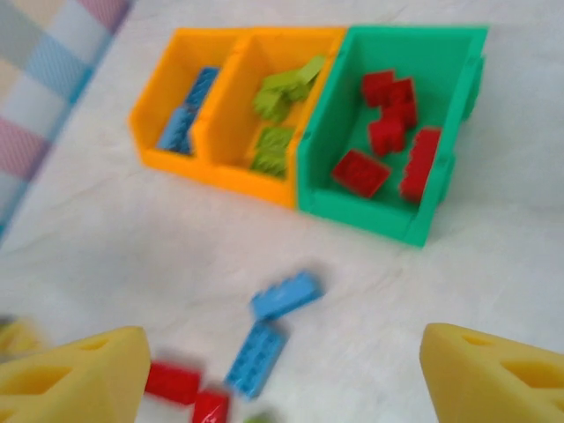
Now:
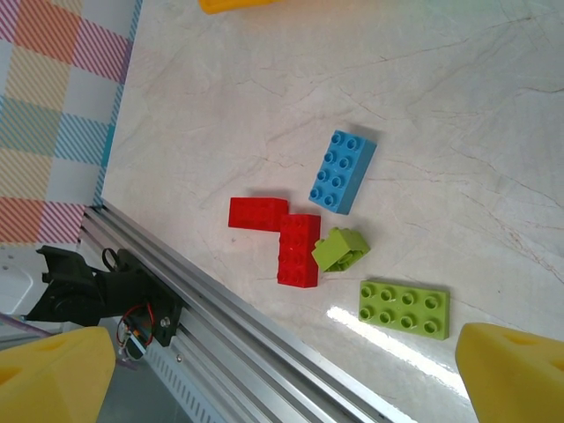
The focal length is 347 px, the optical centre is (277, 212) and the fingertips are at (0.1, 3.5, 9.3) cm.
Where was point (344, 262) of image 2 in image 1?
out of view
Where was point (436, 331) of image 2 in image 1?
out of view
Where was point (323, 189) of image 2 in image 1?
[241, 375]
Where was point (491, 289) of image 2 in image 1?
out of view
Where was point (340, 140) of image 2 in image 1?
[260, 334]
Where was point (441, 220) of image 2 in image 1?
[337, 419]
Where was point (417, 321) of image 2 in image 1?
out of view
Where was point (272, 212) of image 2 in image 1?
[187, 387]
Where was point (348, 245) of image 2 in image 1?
out of view
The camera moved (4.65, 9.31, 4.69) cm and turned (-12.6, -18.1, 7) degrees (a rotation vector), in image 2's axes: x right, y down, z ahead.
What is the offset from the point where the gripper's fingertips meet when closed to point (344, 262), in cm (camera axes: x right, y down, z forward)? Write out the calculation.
Same point in image 1: out of view, so can't triangulate
Depth ≈ 28.1 cm
Right of the camera = (x − centre x) × depth ÷ focal length = (344 − 277) × 28.1 ÷ 347 = 5.4 cm
Down from the camera = (y − centre y) × depth ÷ focal length = (262 − 212) × 28.1 ÷ 347 = 4.0 cm
From the fingertips = (right, down, depth) − fingertips = (5.4, 4.0, 28.1) − (0.1, 3.5, 9.3) = (5.3, 0.5, 18.8) cm
Would the fingertips close on that exact spot? no
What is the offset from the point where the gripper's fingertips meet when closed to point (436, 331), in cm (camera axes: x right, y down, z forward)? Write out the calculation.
Same point in image 1: out of view, so can't triangulate
Depth ≈ 22.7 cm
Right of the camera ≈ 10.5 cm
Down from the camera ≈ 7.9 cm
From the fingertips = (right, down, depth) − fingertips = (10.5, 7.9, 22.7) − (0.1, 3.5, 9.3) = (10.4, 4.4, 13.4) cm
Would the fingertips close on that exact spot? no
